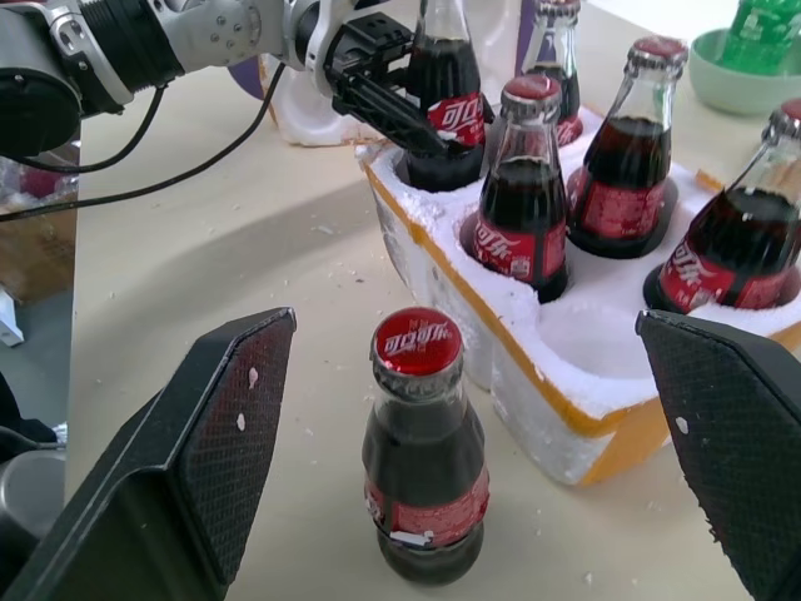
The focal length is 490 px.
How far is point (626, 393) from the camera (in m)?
0.214
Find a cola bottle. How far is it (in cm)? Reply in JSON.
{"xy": [427, 485], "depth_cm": 18.6}
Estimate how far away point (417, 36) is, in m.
0.286
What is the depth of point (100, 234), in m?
0.480
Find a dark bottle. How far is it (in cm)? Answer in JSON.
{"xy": [518, 243], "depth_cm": 26.7}
